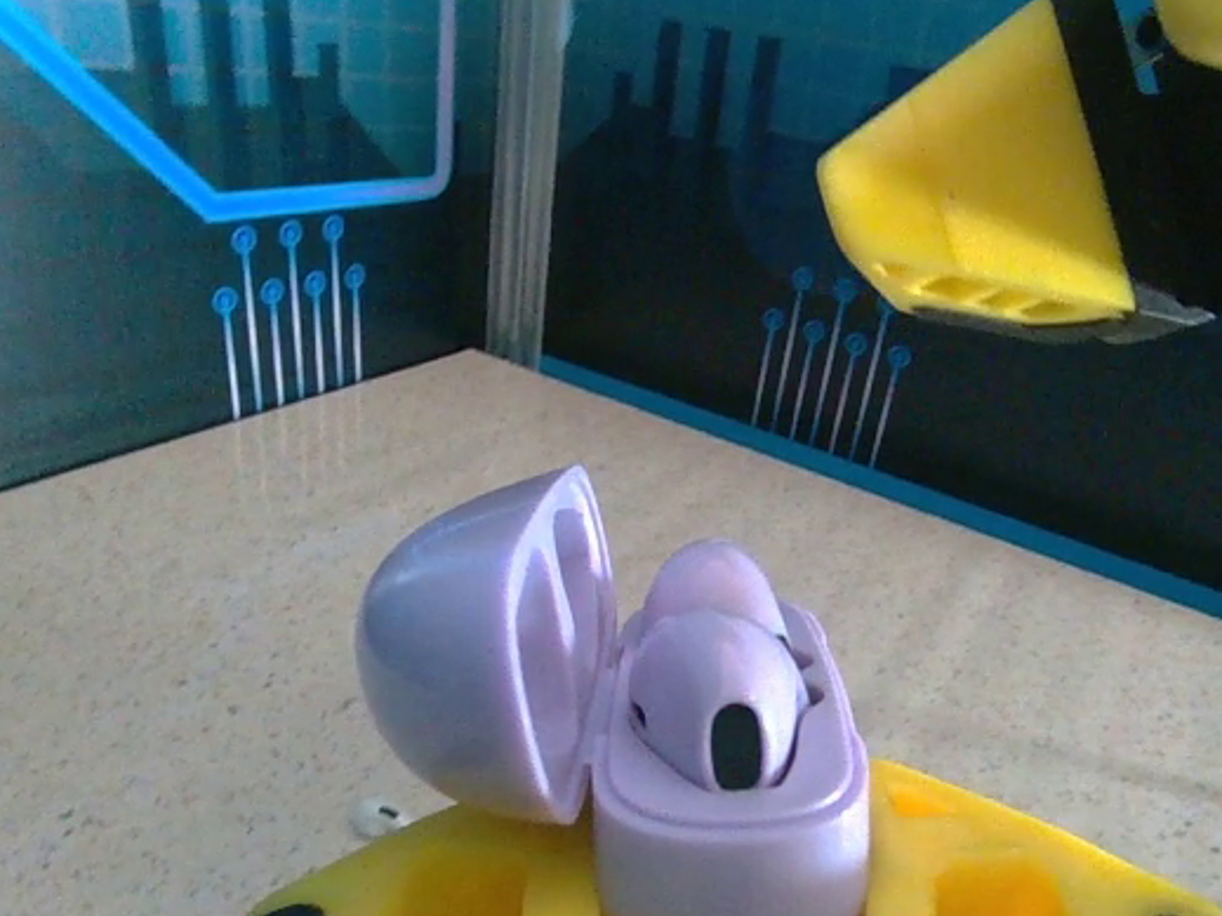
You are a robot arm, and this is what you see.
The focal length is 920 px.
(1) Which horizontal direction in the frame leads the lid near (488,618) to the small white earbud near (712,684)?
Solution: right
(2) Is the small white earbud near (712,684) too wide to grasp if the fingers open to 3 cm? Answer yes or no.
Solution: no
